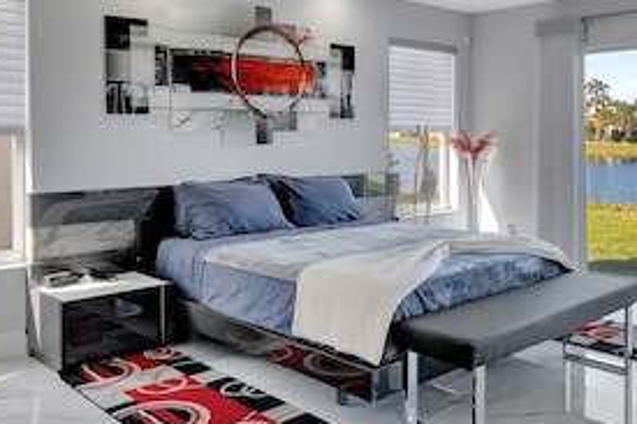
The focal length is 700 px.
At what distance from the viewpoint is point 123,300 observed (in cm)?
431

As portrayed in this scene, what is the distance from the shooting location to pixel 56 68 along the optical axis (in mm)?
4431

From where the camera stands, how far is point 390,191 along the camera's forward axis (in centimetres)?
626

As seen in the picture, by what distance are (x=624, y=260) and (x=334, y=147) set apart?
2790 millimetres

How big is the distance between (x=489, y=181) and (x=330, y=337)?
12.7ft

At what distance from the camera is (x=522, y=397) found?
3508mm

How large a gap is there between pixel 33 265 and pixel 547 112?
418cm

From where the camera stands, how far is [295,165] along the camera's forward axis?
18.4 feet

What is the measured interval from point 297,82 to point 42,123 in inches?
74.6

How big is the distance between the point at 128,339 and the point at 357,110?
2.66 meters

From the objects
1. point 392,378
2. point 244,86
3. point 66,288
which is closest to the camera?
point 392,378

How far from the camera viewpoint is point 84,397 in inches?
149

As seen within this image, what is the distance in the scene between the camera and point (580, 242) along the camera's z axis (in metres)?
5.97

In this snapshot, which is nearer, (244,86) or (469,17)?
(244,86)

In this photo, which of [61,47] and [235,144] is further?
[235,144]

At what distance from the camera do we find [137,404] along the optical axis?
364 cm

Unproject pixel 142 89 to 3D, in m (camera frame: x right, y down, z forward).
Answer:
(-1.14, -0.83, 4.80)

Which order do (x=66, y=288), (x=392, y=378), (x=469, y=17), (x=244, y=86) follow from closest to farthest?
(x=392, y=378) → (x=66, y=288) → (x=244, y=86) → (x=469, y=17)

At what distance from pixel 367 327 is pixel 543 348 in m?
1.59

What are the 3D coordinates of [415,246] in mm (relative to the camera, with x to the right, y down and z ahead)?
(553, 185, 3898)

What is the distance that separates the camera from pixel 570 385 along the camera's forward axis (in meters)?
3.62

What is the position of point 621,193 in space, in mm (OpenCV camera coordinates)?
(2680, -160, 5909)
